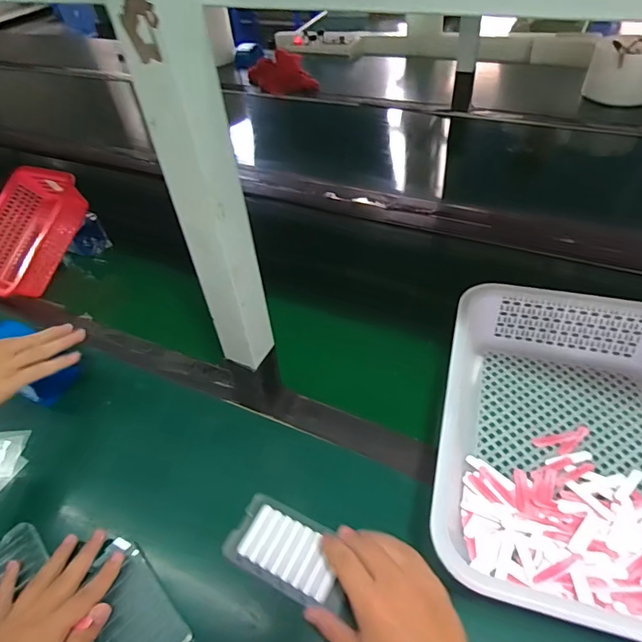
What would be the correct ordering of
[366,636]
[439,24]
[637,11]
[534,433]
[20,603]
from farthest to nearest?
1. [637,11]
2. [439,24]
3. [534,433]
4. [20,603]
5. [366,636]

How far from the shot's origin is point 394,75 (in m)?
1.88

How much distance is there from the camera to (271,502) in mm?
478

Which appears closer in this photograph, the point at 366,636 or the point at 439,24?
the point at 366,636

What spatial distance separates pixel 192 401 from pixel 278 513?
0.709ft

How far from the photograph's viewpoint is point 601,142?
1.22 m

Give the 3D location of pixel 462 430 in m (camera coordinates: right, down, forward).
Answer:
(0.162, 0.125, 0.523)

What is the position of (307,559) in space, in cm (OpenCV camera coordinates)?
(-1.3, 22.7, 43.4)

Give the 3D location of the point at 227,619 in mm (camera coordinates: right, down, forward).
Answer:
(-90, 287, 439)

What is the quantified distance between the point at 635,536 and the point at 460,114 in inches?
40.32

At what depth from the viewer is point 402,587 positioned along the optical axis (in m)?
0.36

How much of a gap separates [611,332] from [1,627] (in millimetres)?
701

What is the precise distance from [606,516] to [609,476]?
4.9cm

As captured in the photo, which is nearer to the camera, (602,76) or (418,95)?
(602,76)

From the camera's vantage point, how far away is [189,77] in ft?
0.97

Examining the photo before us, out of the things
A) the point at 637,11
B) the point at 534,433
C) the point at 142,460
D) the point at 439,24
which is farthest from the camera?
the point at 637,11

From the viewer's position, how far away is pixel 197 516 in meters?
0.61

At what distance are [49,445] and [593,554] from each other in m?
0.60

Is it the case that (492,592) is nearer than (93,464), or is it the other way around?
(492,592)

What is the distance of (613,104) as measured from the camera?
110.9 cm

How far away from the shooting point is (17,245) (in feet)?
2.66

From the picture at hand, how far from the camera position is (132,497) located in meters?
0.57

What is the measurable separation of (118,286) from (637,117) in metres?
1.25
